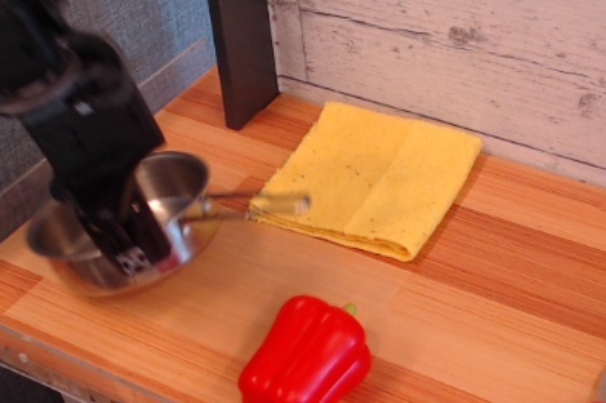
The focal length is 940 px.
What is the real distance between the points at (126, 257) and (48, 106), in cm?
6.8
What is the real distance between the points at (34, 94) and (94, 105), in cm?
2.4
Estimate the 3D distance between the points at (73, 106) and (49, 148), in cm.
2.1
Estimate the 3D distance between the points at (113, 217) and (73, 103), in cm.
4.9
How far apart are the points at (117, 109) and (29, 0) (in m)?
0.052
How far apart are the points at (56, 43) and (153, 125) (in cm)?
5.0
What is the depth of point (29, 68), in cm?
36.6
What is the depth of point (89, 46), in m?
0.388
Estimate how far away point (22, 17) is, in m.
0.353
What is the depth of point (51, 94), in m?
0.369
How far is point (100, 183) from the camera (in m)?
0.398
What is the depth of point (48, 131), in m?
0.382
